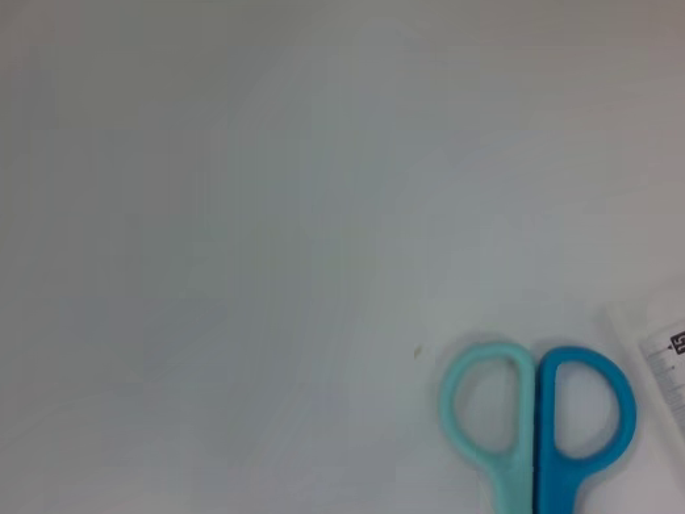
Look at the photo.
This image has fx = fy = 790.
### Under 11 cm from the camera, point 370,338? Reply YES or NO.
NO

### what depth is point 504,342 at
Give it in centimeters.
23.0 cm

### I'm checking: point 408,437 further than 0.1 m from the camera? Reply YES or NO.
YES

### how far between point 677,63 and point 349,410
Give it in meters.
0.143 m

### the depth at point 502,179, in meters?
0.241 m

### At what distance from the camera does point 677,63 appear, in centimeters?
24.5 cm

